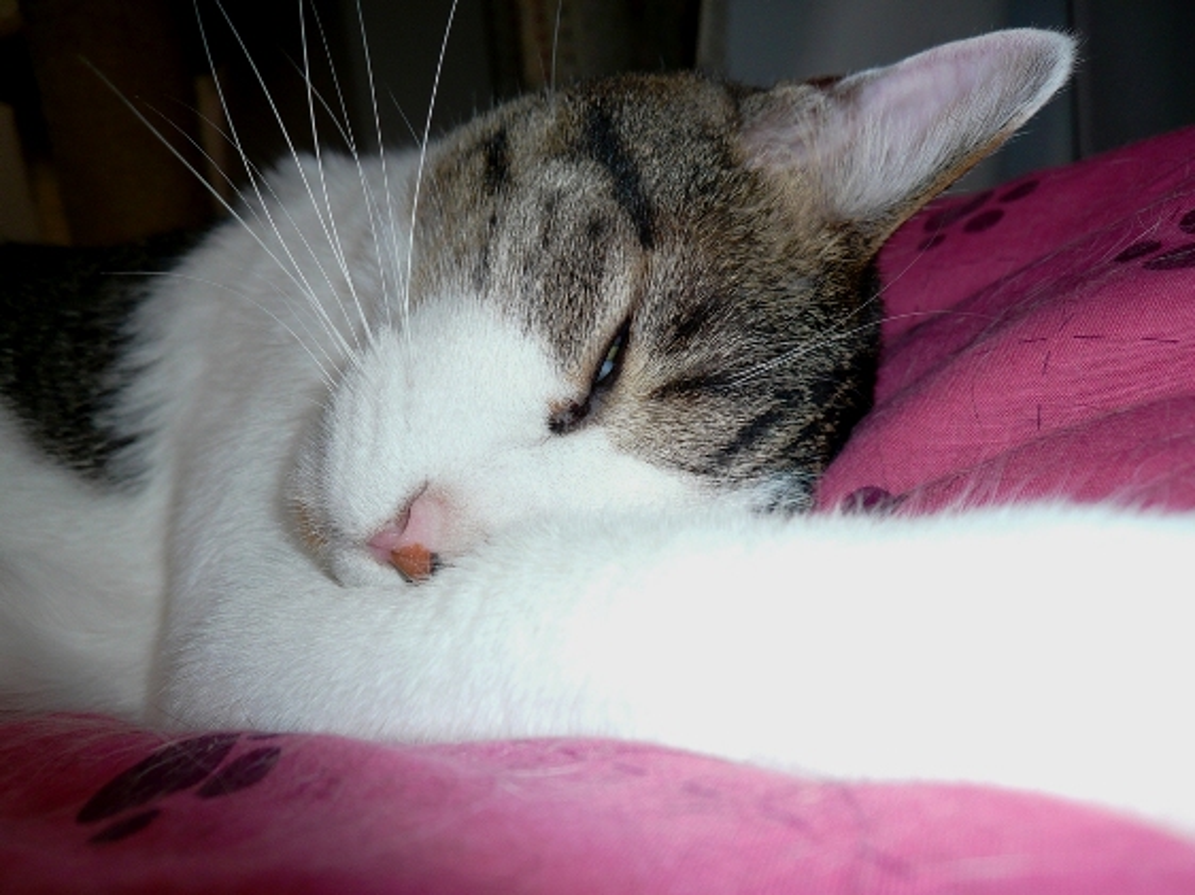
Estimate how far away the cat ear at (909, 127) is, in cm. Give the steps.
Edge pixels: (741, 144), (1075, 59)
Real size ≈ 7.8 cm
Apparent size = √((1075 − 741)² + (144 − 59)²) = 345 px
Focal length ≈ 970 px
Distance = focal length × real size / apparent size = 970 × 7.8 / 345 = 21.9 cm
